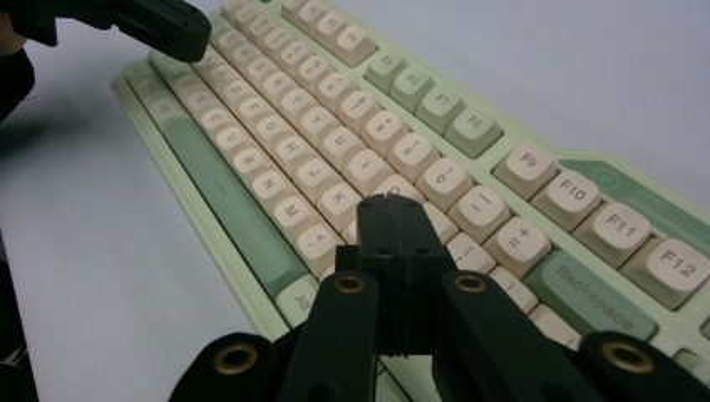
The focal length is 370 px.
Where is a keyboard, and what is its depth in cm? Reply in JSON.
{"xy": [312, 121], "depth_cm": 17.9}
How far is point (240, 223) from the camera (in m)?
0.159
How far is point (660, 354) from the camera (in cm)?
5.4
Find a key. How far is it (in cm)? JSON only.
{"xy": [615, 230], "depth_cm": 12.4}
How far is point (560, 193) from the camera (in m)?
0.134
